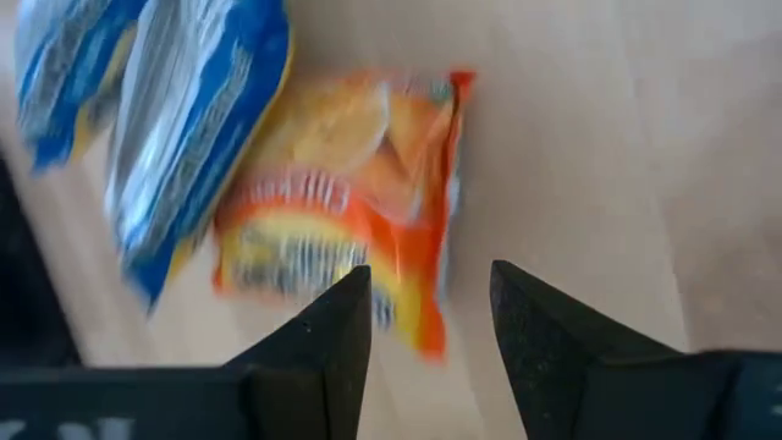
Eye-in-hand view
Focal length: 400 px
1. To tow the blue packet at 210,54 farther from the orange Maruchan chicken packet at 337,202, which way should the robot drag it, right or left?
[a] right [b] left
[b]
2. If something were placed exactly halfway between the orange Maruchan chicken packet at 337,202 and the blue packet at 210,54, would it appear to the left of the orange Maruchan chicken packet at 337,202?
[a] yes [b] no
[a]
